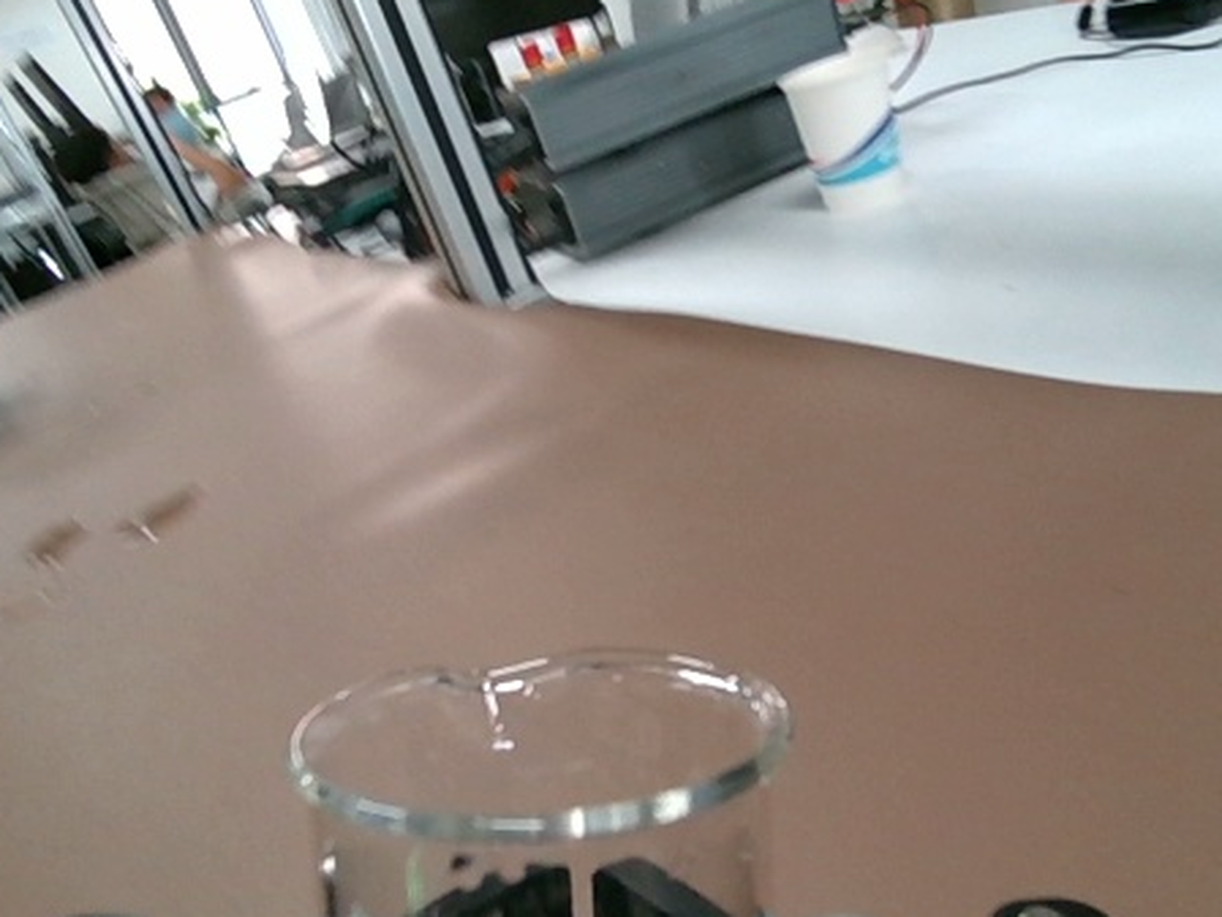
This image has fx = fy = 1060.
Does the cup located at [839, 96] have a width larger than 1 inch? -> yes
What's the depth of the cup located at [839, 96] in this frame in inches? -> 24.6 inches
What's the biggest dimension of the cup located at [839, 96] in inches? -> 3.6 inches
